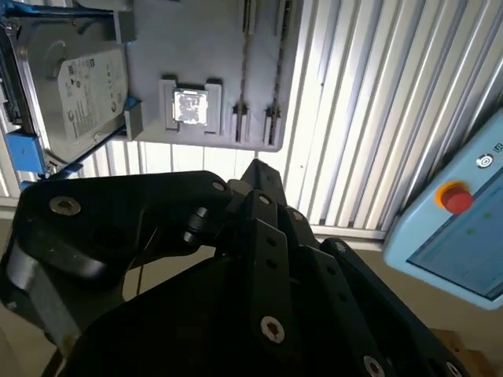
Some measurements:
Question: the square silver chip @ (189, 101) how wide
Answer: Around 0.036 m, I'd say.

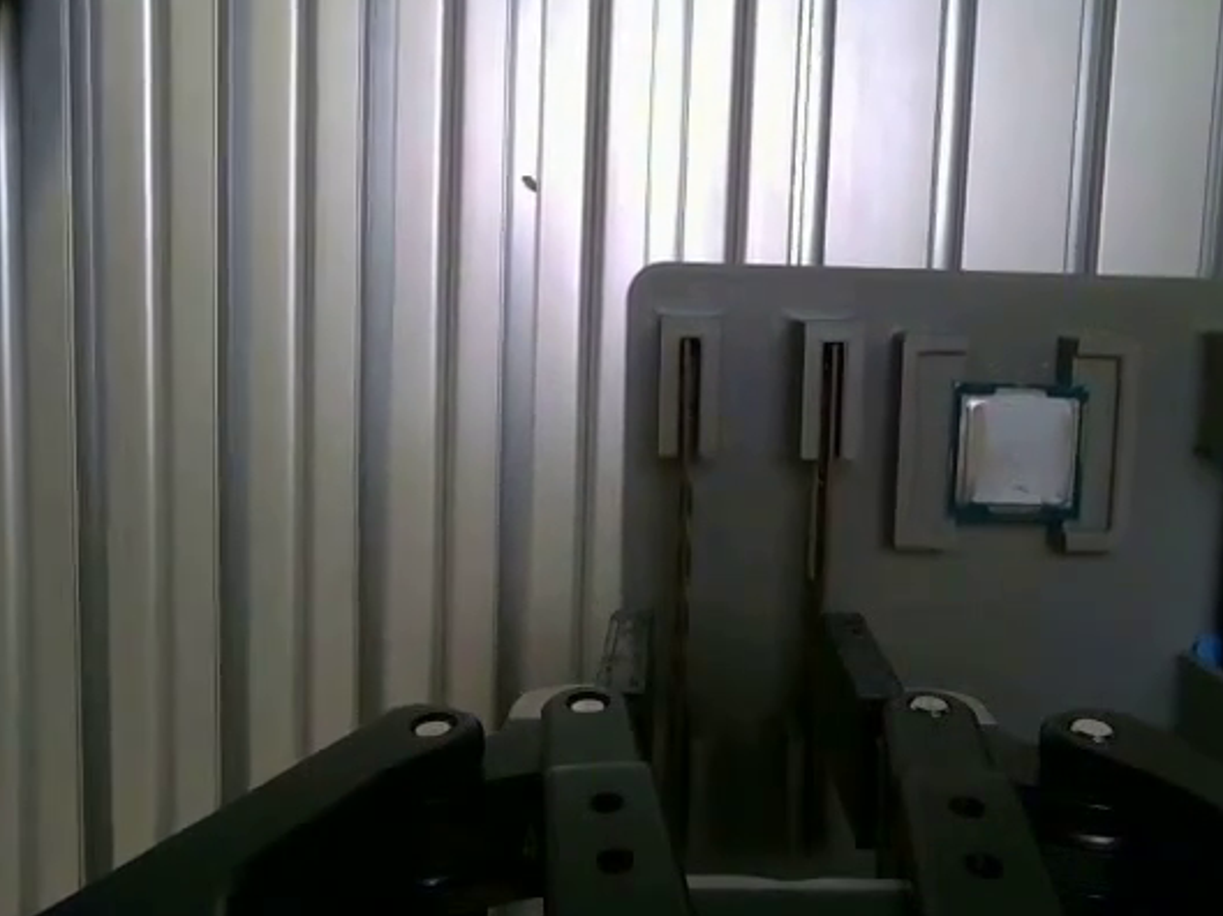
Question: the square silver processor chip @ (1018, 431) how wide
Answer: Around 0.032 m, I'd say.

